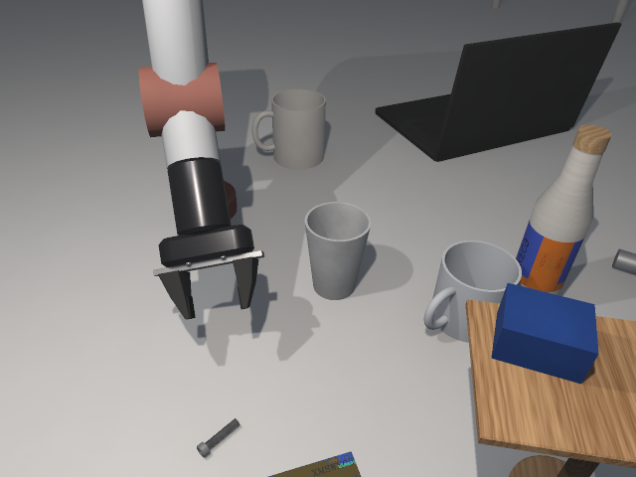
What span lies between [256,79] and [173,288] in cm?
82.1

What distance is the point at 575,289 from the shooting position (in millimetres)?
654

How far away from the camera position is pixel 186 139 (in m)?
0.490

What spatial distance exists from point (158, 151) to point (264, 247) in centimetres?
34.1

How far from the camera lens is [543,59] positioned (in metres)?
0.841

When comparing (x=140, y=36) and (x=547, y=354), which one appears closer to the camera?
(x=547, y=354)

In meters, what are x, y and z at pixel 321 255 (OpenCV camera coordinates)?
(0.004, 0.020, 0.580)

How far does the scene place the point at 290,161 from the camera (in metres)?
0.865

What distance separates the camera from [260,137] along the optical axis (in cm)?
96.1

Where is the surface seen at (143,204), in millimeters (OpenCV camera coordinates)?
(-270, -53, 782)

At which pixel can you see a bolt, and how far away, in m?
(217, 438), 0.473 m

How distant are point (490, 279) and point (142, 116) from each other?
0.754 metres

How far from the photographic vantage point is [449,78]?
1.221m

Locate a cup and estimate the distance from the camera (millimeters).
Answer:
(336, 254), 571 millimeters

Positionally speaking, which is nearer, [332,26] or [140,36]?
[140,36]

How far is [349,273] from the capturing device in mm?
600

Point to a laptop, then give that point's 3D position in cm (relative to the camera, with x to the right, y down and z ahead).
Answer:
(507, 92), at (32.2, -24.7, 85.9)

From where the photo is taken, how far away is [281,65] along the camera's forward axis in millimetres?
1264

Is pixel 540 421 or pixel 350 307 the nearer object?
pixel 540 421

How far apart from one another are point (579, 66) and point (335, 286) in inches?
25.08

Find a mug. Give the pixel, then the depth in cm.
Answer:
[295,128], 82.5 cm
